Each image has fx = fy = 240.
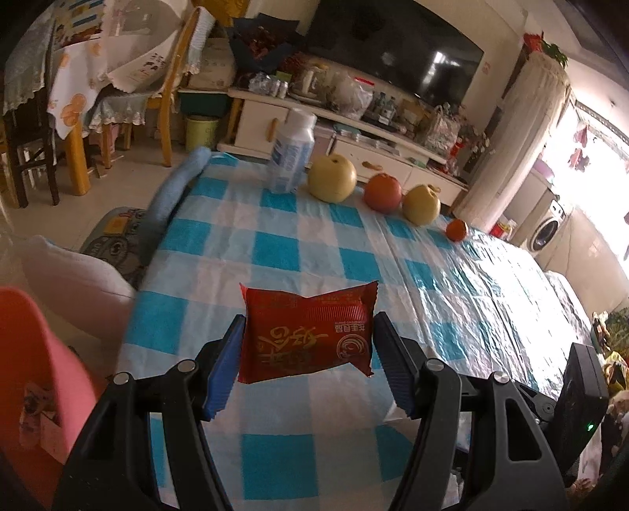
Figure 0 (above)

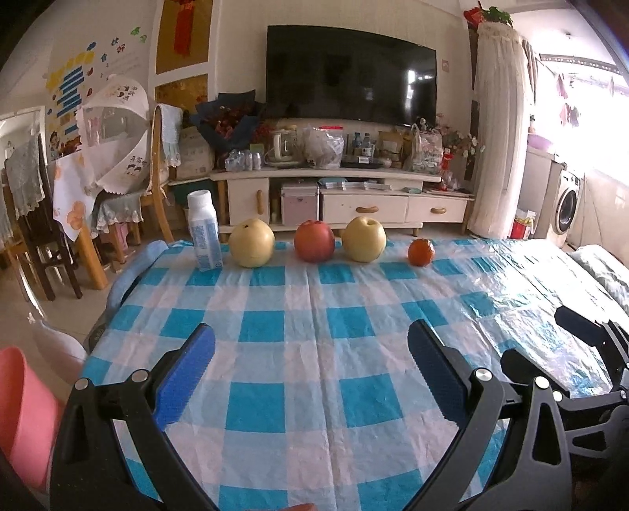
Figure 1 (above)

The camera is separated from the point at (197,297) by 335 millimetres.
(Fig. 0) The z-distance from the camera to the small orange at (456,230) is 458 millimetres.
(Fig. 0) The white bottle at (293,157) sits 331 millimetres from the camera.
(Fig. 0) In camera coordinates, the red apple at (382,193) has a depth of 410 millimetres.
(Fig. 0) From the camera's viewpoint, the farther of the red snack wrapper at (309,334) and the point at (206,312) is the point at (206,312).
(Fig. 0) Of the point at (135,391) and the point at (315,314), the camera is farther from the point at (315,314).
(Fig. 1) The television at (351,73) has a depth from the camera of 1231 millimetres.
